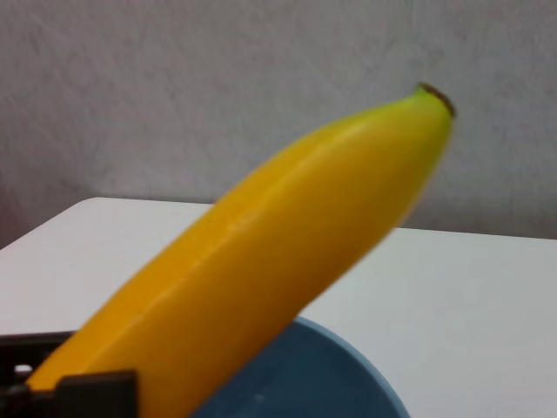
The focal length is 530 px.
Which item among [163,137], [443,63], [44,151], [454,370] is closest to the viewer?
[454,370]

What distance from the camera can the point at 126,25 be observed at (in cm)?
63.9

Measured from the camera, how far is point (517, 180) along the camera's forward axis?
20.45 inches

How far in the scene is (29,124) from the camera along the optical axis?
2.647 ft

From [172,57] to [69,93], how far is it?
0.639 feet

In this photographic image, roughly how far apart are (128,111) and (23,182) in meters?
0.30

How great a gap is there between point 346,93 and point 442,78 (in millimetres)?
99

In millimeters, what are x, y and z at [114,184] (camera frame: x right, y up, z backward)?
(-256, 39, -798)

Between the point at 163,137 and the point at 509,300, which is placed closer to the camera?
the point at 509,300

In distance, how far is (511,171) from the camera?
0.52m

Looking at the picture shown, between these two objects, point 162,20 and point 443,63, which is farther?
point 162,20

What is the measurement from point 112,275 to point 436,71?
40.5cm

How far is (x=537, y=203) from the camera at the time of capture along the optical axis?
522 millimetres

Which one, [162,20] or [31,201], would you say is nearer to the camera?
[162,20]

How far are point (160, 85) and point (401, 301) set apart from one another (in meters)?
0.41

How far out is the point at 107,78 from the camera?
697 mm

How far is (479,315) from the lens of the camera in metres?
0.42

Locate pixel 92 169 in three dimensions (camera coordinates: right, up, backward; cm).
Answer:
(-28.8, 6.1, -79.8)

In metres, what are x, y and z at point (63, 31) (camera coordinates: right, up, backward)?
(-0.284, 0.229, -0.684)

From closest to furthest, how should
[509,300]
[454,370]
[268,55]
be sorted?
[454,370]
[509,300]
[268,55]

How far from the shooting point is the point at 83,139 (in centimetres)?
77.5

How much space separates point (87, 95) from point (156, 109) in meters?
0.11

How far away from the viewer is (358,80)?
1.783ft
